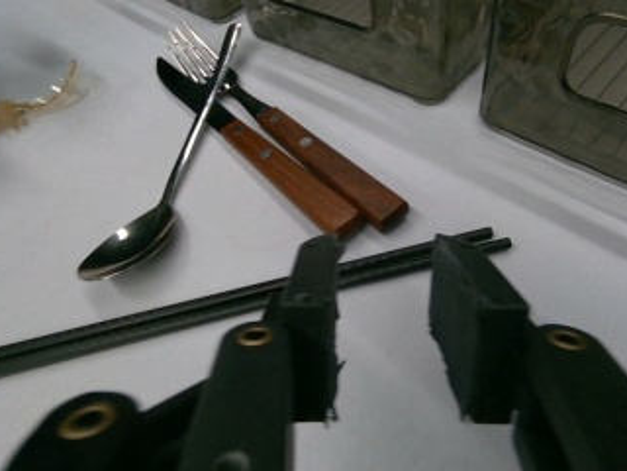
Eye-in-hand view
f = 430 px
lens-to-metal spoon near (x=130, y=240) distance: 19 centimetres
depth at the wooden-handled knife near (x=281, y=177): 19 centimetres
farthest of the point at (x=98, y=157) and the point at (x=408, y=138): The point at (x=98, y=157)
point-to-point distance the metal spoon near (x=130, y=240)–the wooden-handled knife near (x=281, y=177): 7 centimetres
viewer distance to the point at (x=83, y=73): 31 centimetres
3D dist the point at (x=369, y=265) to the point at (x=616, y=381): 11 centimetres
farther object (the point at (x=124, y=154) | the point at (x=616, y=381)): The point at (x=124, y=154)
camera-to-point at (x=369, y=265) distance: 16 centimetres
